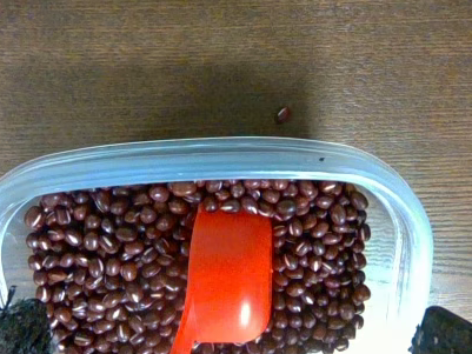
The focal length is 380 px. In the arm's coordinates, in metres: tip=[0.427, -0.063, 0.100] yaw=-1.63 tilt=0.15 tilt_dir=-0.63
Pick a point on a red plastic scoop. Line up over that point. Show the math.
Red plastic scoop: pixel (230, 279)
Going straight down, the gripper lands at: (227, 240)
Gap right in the picture ~ 0.000 m
Gap up in the picture ~ -0.012 m
Picture right, in the arm's axes = (cos(yaw), sin(yaw)) = (cos(-1.63), sin(-1.63)) = (-0.059, -0.998)
Picture up, in the arm's axes = (-sin(yaw), cos(yaw)) = (0.998, -0.059)
Move = gap right * picture right + gap up * picture up = 0.000 * (-0.059, -0.998) + (-0.012) * (0.998, -0.059) = (-0.012, 0.001) m
New position = tip + move = (0.427, -0.063) + (-0.012, 0.001) = (0.415, -0.062) m
Distance to move = sqrt((-0.012)**2 + 0.001**2) = 0.012 m
Lined up to begin with (within 0.02 m)? 0.012 < 0.02, so yes
